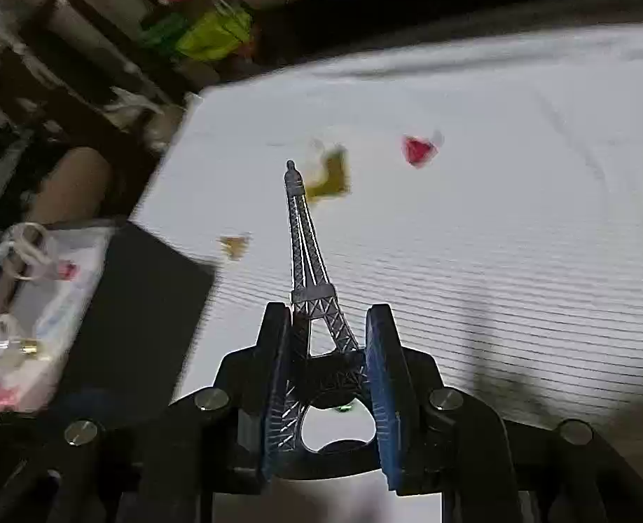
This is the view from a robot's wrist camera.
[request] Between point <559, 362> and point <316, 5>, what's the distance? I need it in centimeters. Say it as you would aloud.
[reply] one hundred five centimetres
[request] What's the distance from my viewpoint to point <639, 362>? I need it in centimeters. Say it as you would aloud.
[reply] eighteen centimetres
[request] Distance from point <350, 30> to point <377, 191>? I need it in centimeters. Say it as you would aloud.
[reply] eighty-six centimetres
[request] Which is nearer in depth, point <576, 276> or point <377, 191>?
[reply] point <576, 276>
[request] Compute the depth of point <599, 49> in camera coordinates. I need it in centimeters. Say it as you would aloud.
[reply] twenty-six centimetres
